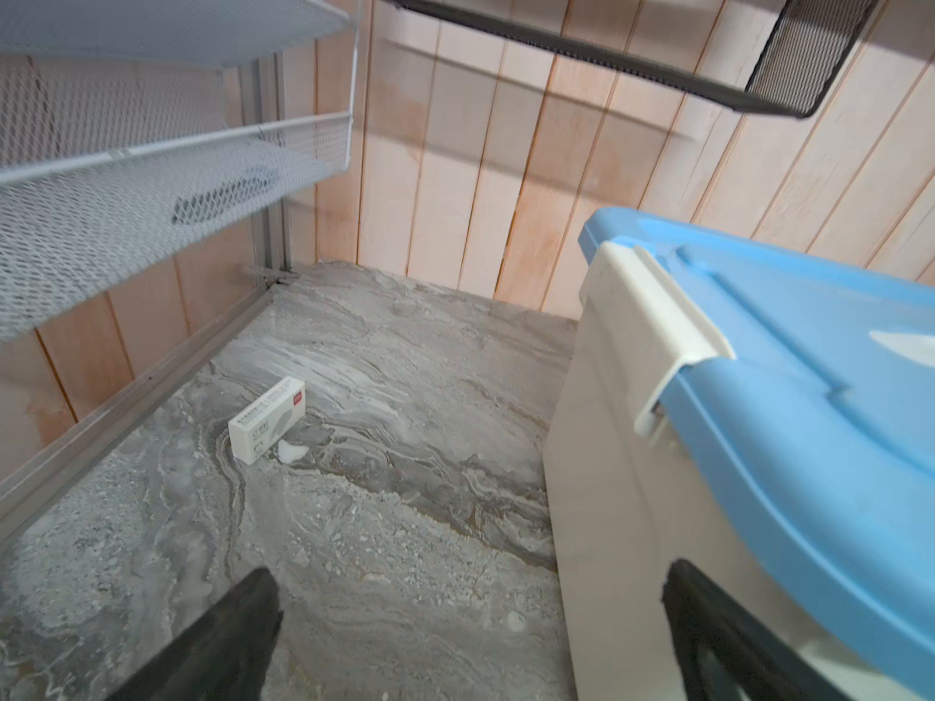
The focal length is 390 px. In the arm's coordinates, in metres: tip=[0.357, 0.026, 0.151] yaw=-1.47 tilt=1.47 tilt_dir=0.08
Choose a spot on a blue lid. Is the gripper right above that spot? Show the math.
Blue lid: at (869, 458)
Spot straight below the gripper: below the image
Offset right in the image ~ 0.089 m
Offset up in the image ~ 0.013 m
Image right, in the arm's axes = (cos(yaw), sin(yaw)) = (cos(-1.47), sin(-1.47)) = (0.101, -0.995)
Image up, in the arm's axes = (-sin(yaw), cos(yaw)) = (0.995, 0.101)
Move = offset right * image right + offset up * image up = 0.089 * (0.101, -0.995) + 0.013 * (0.995, 0.101) = (0.022, -0.087) m
Target = tip + move = (0.357, 0.026) + (0.022, -0.087) = (0.379, -0.061) m
Distance to move = sqrt(0.022**2 + (-0.087)**2) = 0.090 m
Lined up (within 0.02 m)? 0.090 >= 0.02, so no
